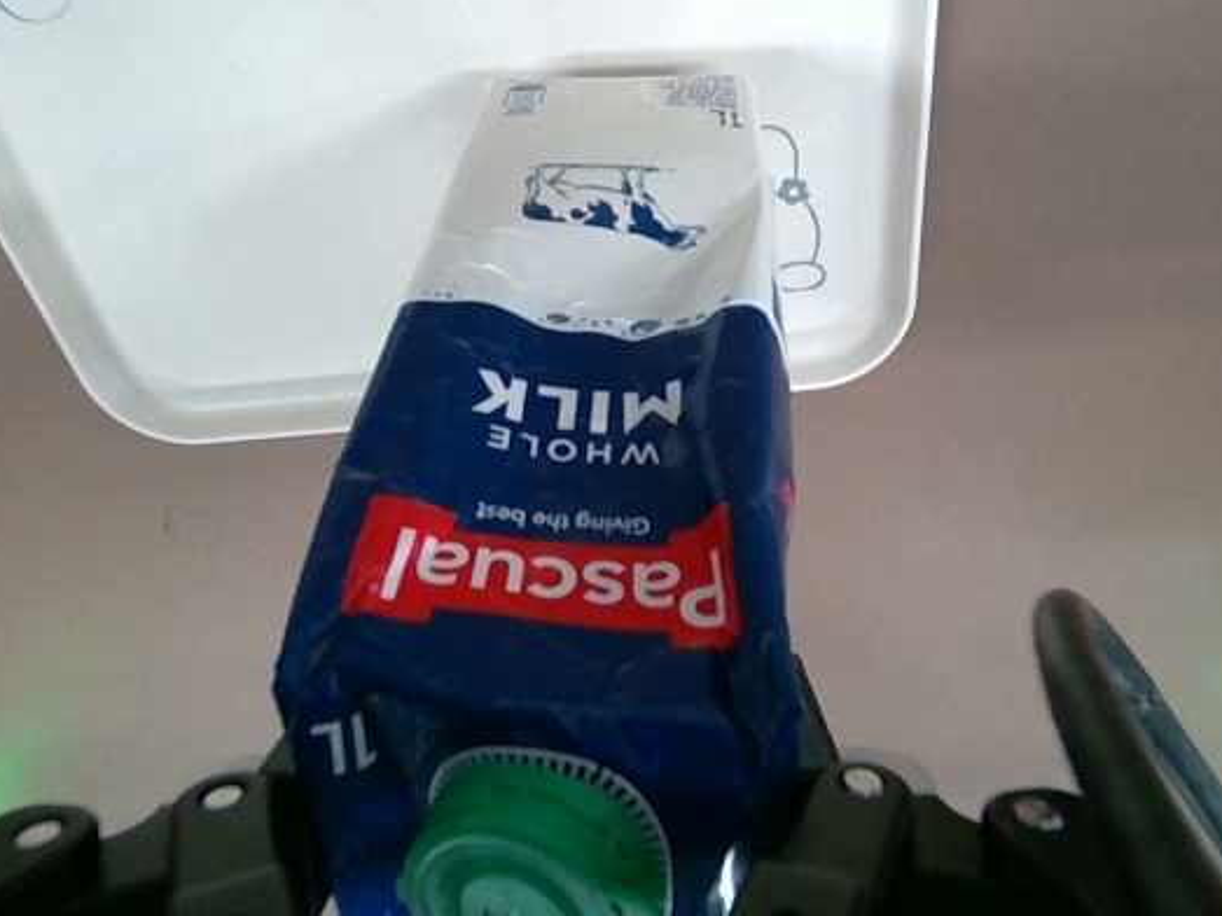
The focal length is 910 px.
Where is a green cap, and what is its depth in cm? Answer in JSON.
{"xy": [538, 840], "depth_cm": 9.4}
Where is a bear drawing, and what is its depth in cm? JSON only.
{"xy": [793, 216], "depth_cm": 30.7}
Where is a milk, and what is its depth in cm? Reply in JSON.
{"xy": [566, 566], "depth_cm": 11.2}
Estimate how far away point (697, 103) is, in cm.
23.2
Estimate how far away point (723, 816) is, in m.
0.099
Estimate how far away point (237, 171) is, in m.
0.300
